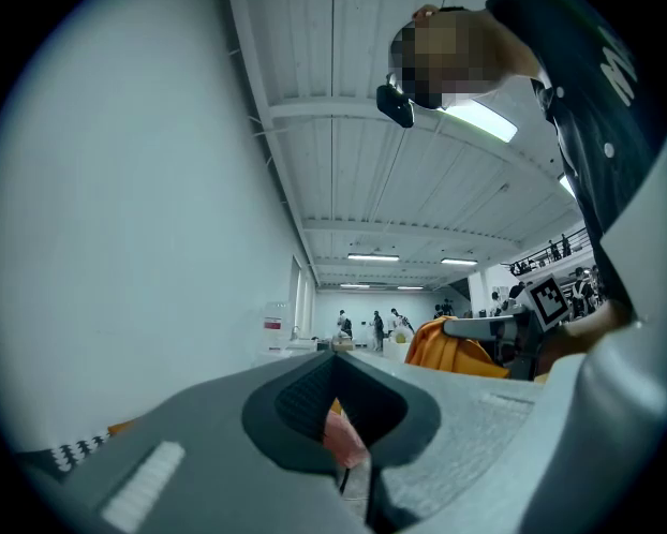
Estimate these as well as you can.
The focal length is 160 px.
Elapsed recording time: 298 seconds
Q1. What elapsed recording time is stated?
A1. 298 seconds

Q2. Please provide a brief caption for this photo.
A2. Gripper camera view of a bright workspace

Q3. does the spot at 372,227 sit closer to the lens than the spot at 239,306 does
Return a boolean.
A3. false

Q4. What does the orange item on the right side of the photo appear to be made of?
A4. Fabric

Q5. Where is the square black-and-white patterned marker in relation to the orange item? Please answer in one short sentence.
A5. The patterned marker is to the right of the orange item.

Q6. What's the depth to the cloth located at 460,349? Use m.
A6. about 0.18 m

